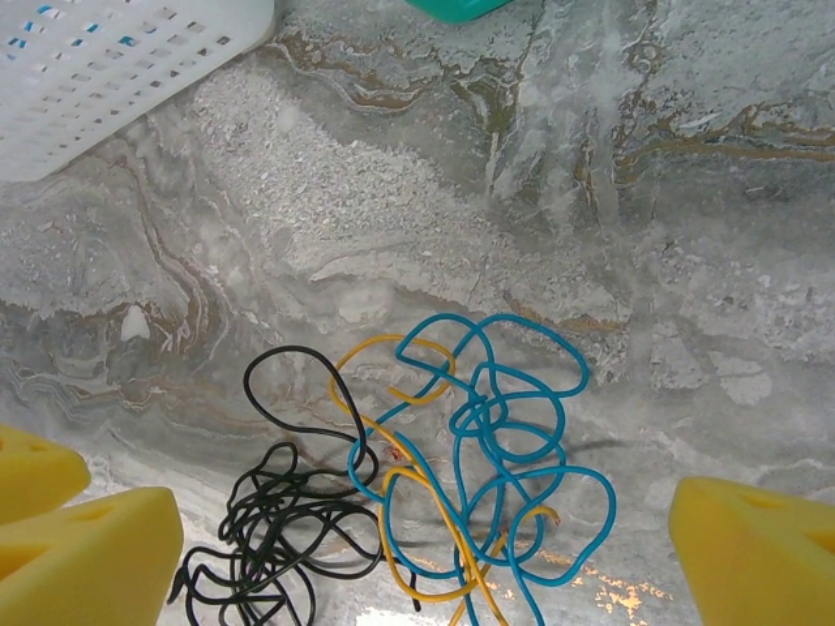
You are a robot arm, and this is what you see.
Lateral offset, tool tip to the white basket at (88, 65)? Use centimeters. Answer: Left by 13.0 centimeters
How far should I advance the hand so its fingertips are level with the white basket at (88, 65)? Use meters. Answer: 0.152 meters
